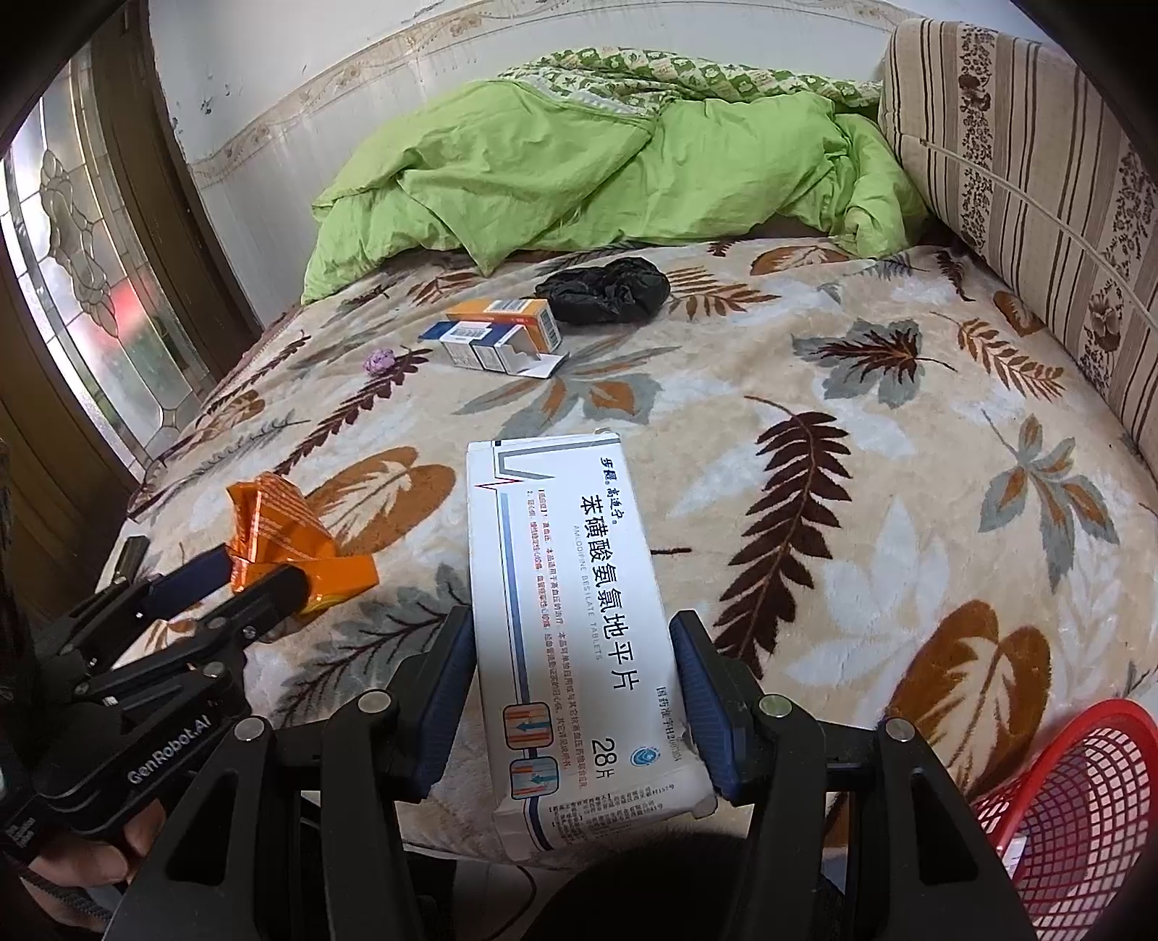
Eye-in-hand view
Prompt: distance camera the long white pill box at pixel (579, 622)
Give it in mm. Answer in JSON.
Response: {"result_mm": 112}

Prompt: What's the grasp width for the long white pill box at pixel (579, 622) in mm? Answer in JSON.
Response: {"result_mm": 50}

